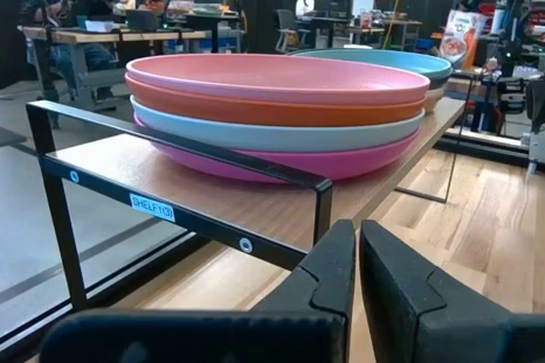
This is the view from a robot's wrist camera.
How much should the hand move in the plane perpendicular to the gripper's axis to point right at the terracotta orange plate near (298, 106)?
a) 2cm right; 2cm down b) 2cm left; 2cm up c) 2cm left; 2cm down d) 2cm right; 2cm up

b

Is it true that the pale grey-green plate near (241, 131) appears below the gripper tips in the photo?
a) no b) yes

a

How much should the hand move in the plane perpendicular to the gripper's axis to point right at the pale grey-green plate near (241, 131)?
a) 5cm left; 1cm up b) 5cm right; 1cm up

a

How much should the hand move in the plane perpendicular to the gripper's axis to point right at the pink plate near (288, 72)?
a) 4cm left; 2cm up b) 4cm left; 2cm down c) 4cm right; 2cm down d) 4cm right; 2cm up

a

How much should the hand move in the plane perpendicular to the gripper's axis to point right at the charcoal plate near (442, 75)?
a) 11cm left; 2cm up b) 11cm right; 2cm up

b

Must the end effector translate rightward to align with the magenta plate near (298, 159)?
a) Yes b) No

b

